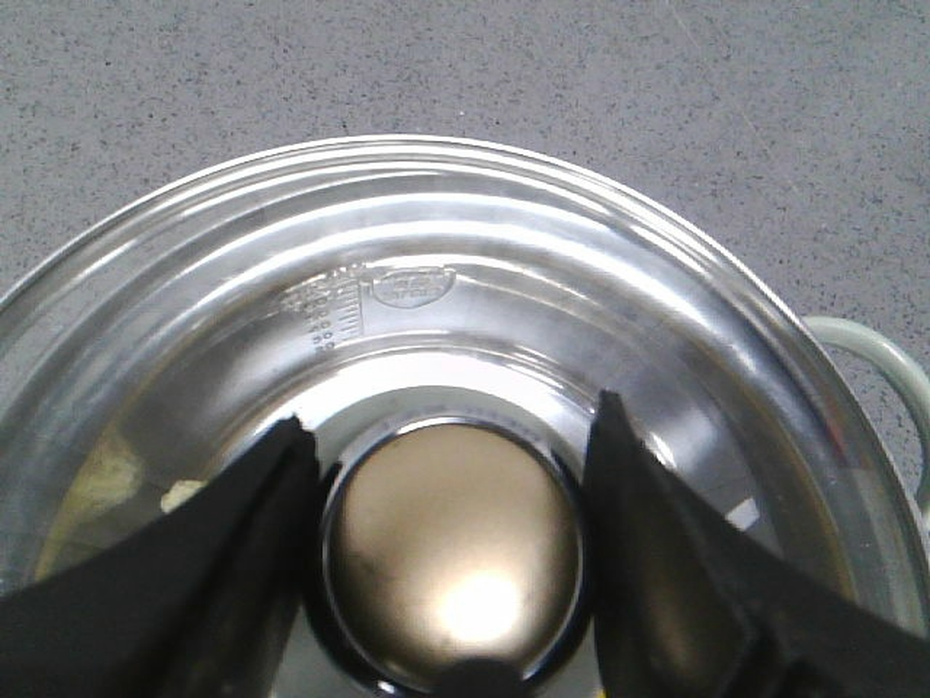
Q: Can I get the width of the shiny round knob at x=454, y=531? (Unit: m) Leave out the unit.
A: 0.037
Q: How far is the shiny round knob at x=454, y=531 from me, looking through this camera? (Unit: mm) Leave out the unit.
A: 103
